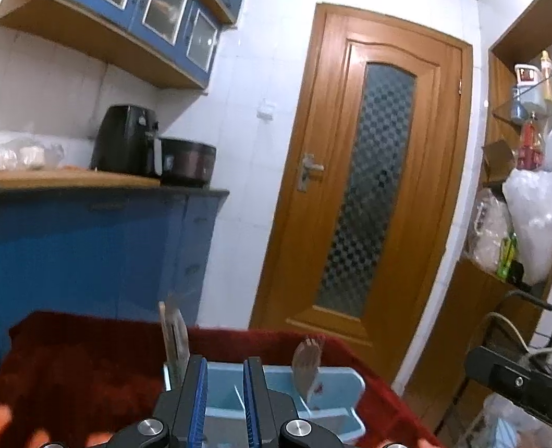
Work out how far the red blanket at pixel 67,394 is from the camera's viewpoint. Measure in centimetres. approx. 27 cm
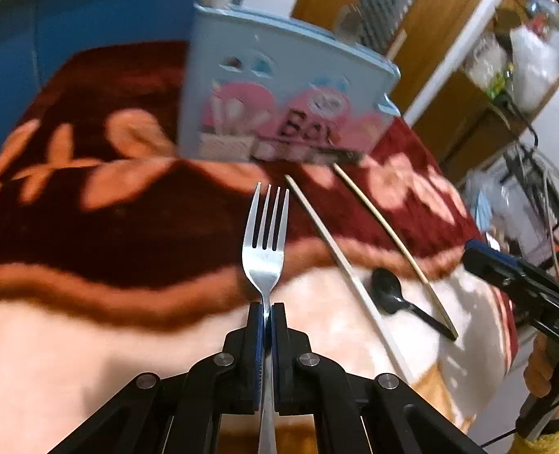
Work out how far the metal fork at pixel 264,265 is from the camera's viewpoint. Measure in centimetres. approx. 14 cm
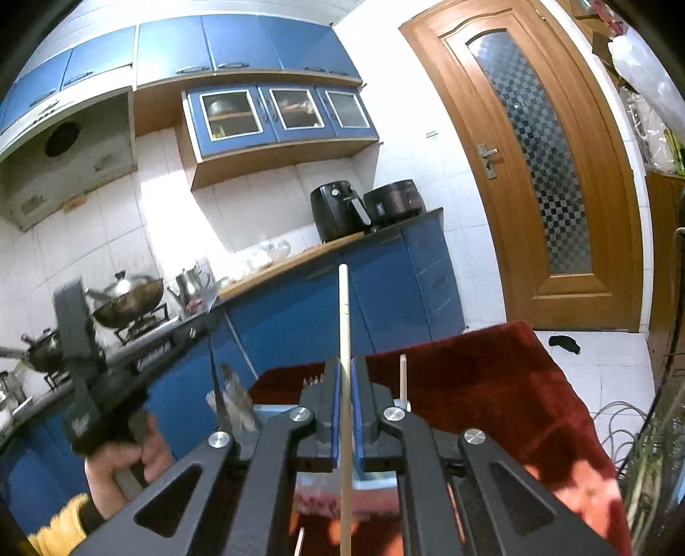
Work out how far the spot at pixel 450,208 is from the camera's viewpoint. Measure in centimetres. approx. 133 cm
